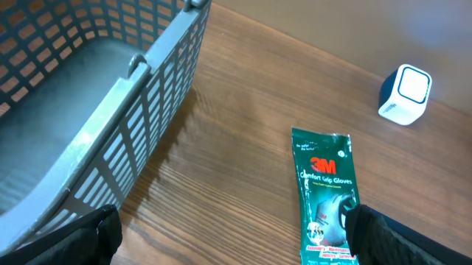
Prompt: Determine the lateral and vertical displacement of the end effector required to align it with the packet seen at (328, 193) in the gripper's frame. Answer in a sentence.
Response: The sideways and vertical offset from the gripper's axis to the packet seen at (328, 193) is 17.3 cm right and 23.2 cm down.

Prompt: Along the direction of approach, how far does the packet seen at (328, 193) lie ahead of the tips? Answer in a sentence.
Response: For the fingertips to be even with the packet seen at (328, 193), the arm must advance 28.6 cm.

